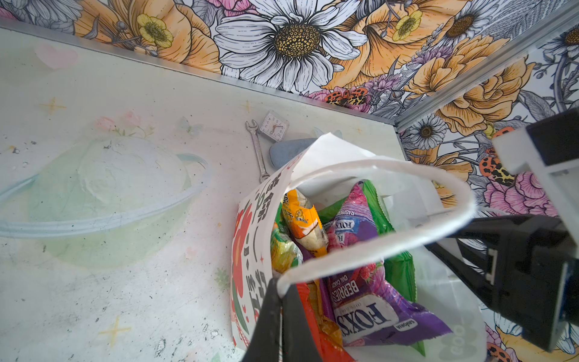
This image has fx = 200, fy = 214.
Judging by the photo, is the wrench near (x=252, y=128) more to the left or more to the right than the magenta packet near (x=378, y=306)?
left
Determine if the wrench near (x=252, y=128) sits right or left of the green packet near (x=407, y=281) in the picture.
left
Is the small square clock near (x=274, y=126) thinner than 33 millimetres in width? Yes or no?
no
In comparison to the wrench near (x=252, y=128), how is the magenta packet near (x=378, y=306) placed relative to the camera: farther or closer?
closer
